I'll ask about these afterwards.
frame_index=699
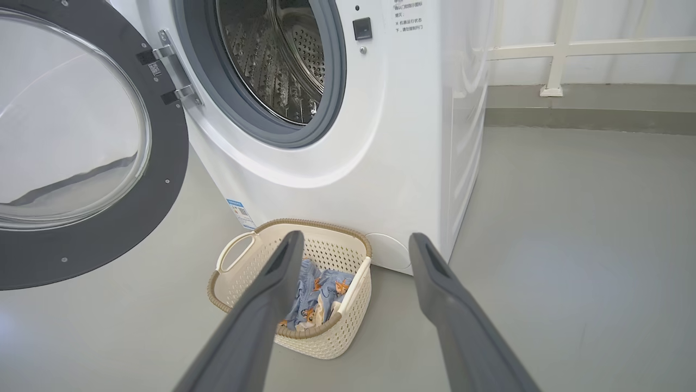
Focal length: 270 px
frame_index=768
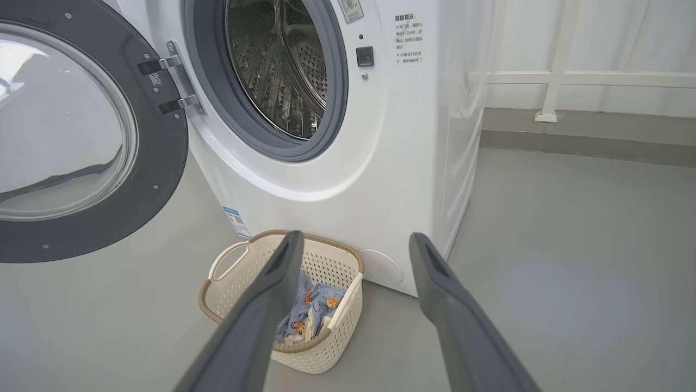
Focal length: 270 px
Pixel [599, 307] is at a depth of 18.0 in.
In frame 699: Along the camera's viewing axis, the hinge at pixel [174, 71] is 19.2 in out.
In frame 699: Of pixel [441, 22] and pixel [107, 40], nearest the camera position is pixel [441, 22].
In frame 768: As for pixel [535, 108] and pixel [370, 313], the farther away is pixel [535, 108].
